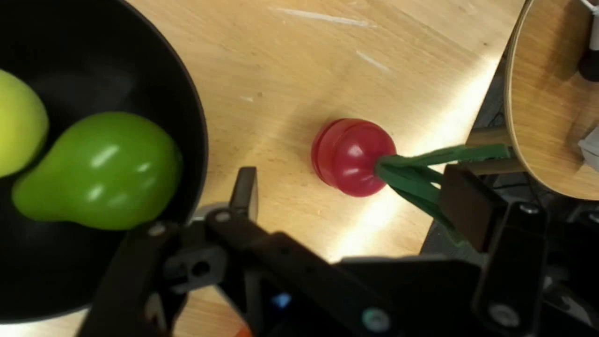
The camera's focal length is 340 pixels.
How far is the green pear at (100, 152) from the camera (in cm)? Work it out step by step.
True span ≈ 6.0 cm
Endpoints: (91, 226), (106, 112)
Apparent span = √((106 - 91)² + (226 - 112)²) = 115 px
Depth = focal length · true span / apparent span = 340 · 6.0 / 115 = 17.7 cm
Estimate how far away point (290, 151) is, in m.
0.260
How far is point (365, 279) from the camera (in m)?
0.075
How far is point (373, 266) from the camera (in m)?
0.093
